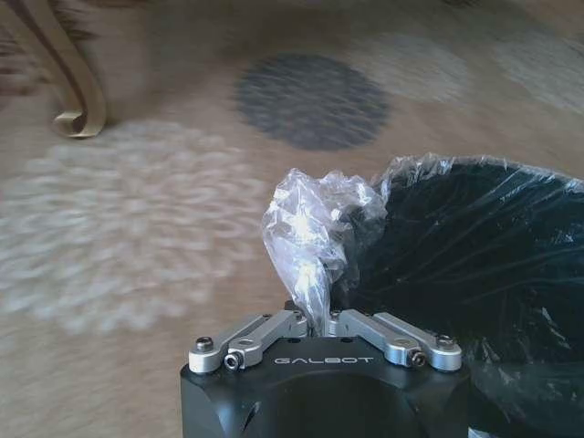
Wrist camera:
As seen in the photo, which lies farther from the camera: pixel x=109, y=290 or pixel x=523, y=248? pixel x=109, y=290
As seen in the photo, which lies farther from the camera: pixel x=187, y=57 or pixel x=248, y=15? pixel x=248, y=15
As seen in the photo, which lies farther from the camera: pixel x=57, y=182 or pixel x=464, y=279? pixel x=57, y=182
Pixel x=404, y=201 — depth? roughly 8.7 inches
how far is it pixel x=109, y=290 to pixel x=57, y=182 roughly 9.7 inches
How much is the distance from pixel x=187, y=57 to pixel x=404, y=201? roughly 33.7 inches
